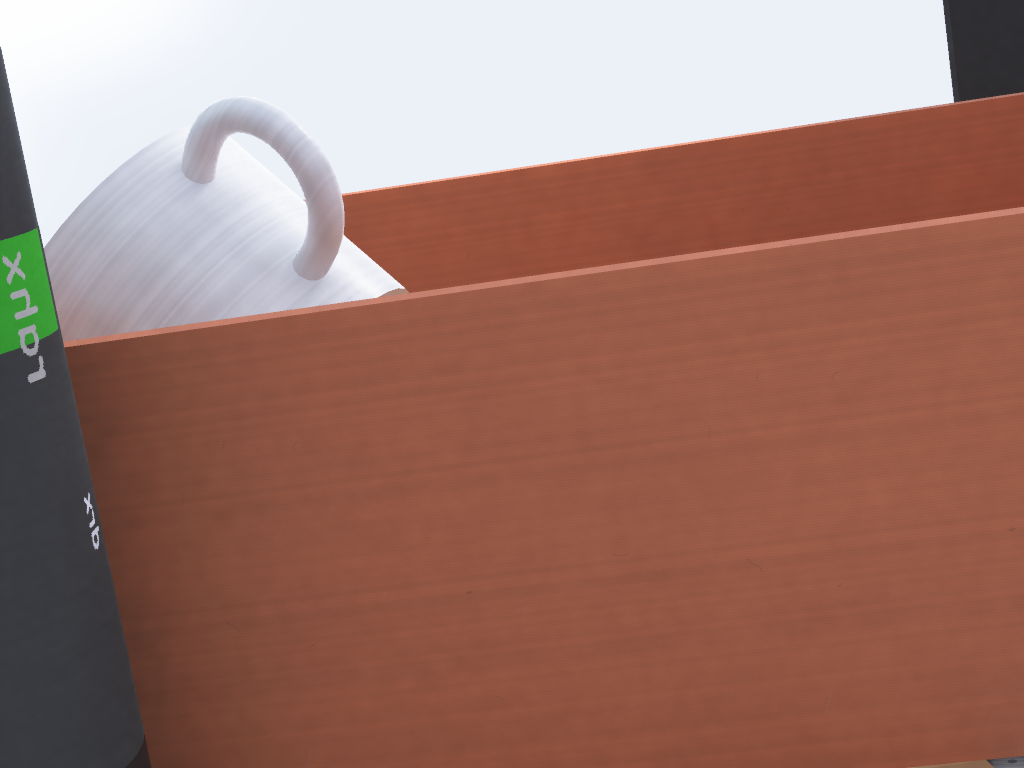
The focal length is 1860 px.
> Depth-wise, which is further back, point [189, 671] or point [340, 232]?
point [340, 232]
> i need the depth for point [334, 366]
410 millimeters
> Farther one, point [412, 202] or point [145, 541]?
point [412, 202]
> Distance of point [187, 532] from the lens?
422 millimeters
> How far away does point [1021, 645] sit from the point where this was shot?
406 millimeters
> how far is point [1021, 645] from point [187, 532] in real life
187 millimeters
